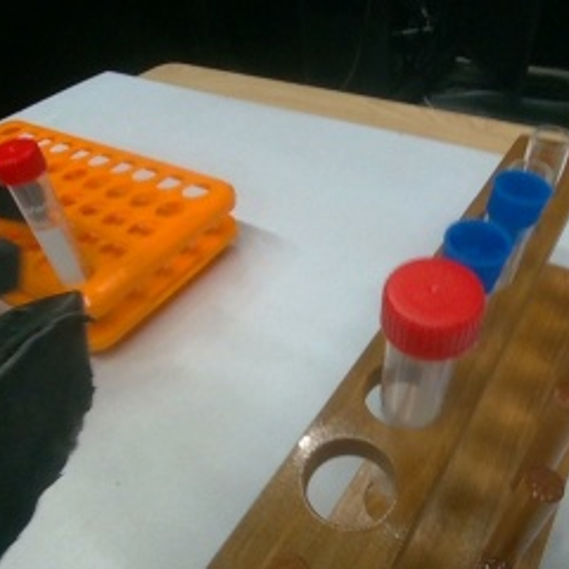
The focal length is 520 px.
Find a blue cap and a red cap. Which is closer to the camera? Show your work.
Blue cap: pixel (475, 243), depth: about 12.7 cm
Red cap: pixel (435, 292), depth: about 10.6 cm
Comparison: 10.6 < 12.7
Answer: red cap
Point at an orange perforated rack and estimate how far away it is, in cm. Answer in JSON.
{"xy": [148, 207], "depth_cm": 29.9}
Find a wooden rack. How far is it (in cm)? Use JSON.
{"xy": [394, 518], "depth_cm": 11.8}
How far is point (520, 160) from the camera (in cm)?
21.6
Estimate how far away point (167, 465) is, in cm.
22.8
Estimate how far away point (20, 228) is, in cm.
29.4
